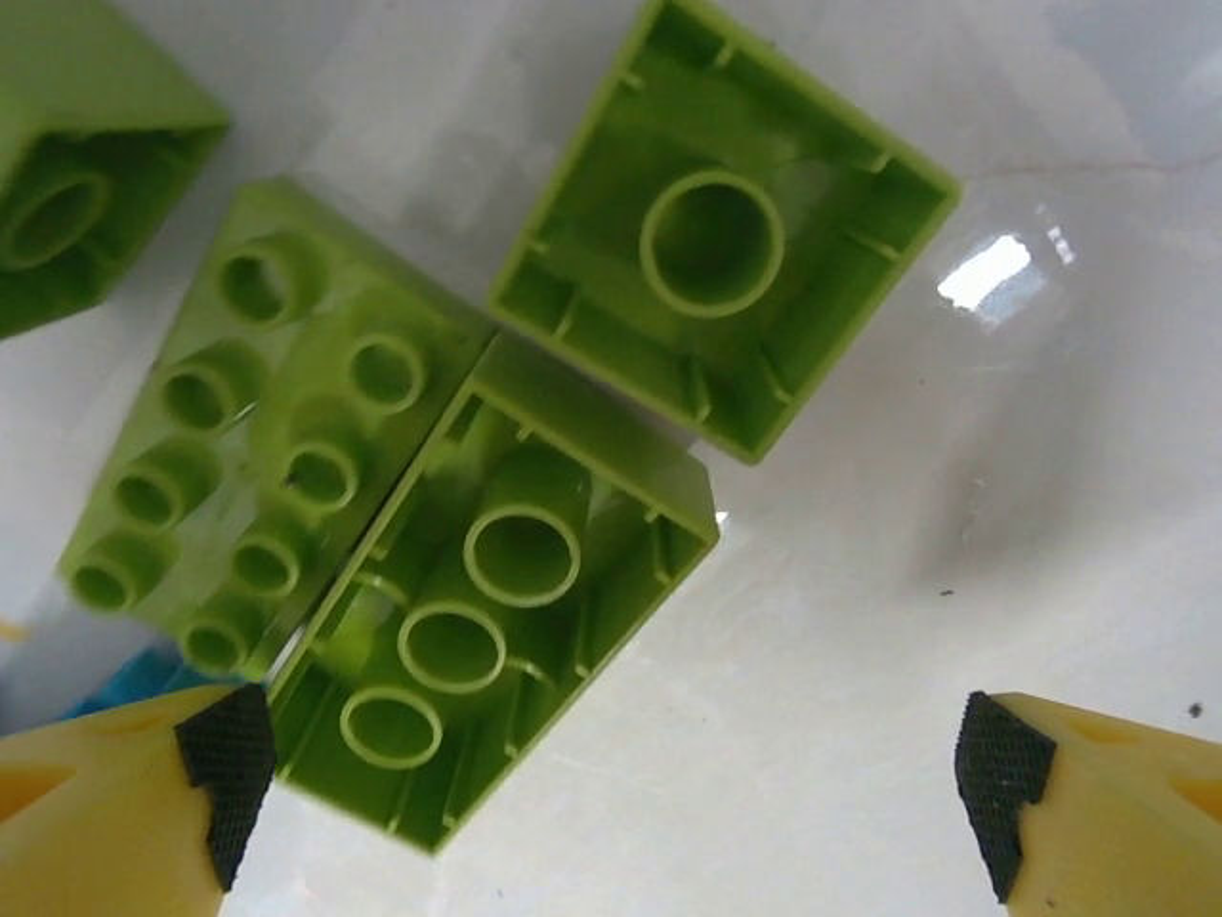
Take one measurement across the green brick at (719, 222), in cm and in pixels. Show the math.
True span ≈ 3.1 cm
Edges: (611, 383), (815, 83)
Span in pixels = √((815 − 611)² + (383 − 83)²) = 363 px
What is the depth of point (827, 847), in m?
0.131
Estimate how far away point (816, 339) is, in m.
0.075
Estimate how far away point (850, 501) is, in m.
0.103
